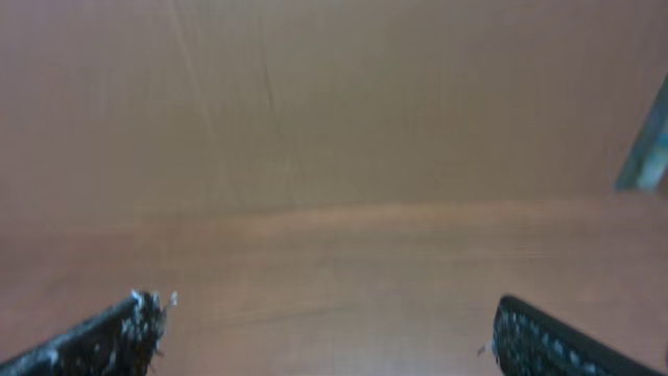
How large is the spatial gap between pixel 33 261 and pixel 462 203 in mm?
943

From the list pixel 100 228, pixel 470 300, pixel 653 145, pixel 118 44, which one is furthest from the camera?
pixel 100 228

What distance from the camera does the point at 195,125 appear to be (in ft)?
2.206

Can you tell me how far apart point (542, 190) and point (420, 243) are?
0.994 feet

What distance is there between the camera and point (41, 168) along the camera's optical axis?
0.756 metres

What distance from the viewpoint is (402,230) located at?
26.50 inches

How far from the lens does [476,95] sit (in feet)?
1.980

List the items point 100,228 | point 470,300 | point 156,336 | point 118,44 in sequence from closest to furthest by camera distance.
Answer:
point 156,336 → point 470,300 → point 118,44 → point 100,228

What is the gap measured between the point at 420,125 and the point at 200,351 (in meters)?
0.535

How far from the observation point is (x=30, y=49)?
1.995 ft

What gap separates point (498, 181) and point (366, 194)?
0.900ft

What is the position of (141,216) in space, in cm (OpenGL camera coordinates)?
(-46.0, -7.4, -81.8)

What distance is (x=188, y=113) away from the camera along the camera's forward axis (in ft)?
2.162

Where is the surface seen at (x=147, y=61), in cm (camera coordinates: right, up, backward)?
(-33.1, 22.6, -60.6)

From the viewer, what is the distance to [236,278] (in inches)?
24.52

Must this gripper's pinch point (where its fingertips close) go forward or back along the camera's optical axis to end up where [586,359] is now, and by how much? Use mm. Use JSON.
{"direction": "back", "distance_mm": 31}

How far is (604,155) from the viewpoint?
0.654 metres

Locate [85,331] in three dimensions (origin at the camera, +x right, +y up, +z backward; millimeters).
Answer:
(-49, -29, -67)

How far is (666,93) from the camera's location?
58.1 cm

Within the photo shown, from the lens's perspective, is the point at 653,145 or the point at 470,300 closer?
the point at 470,300

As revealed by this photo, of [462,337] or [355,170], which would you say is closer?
[462,337]

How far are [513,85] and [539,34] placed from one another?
0.084 metres

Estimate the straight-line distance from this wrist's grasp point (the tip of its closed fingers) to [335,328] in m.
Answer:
0.459

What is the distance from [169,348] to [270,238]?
0.262 meters

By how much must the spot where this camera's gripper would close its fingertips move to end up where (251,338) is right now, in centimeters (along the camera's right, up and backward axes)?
(-12.3, -20.0, -42.4)

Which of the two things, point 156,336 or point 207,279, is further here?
point 207,279

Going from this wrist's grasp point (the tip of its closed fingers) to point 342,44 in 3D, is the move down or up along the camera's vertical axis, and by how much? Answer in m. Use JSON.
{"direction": "up", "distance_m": 0.274}
